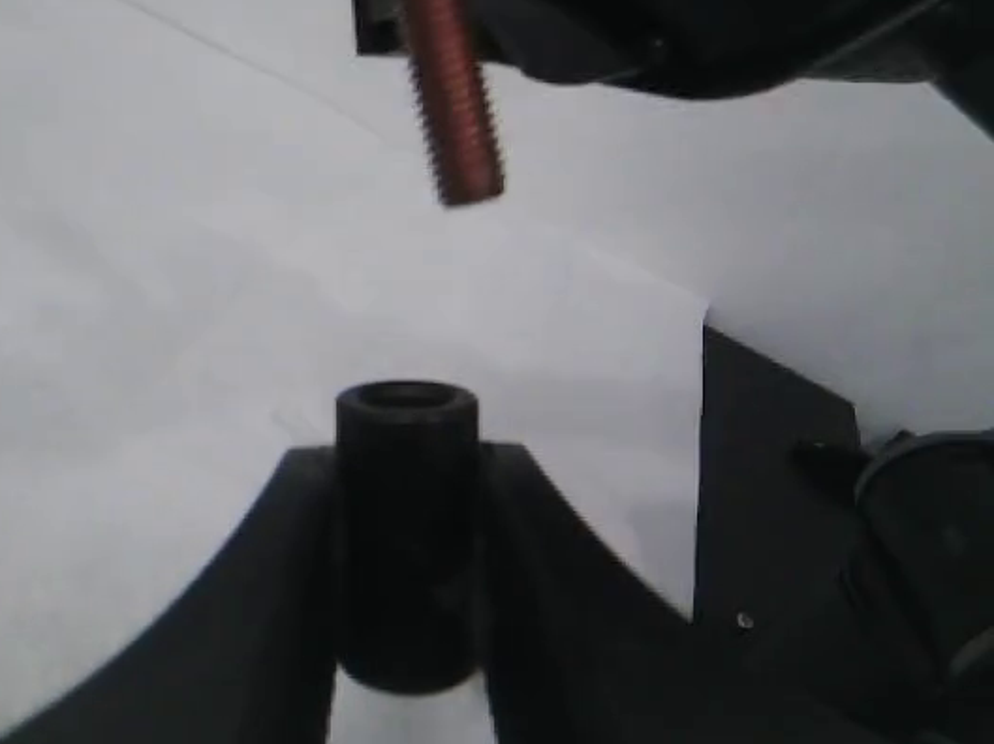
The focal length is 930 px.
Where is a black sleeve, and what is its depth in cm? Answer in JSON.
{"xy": [406, 538], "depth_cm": 10.7}
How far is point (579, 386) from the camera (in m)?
0.530
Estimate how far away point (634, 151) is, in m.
0.597
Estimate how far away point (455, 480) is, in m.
0.108
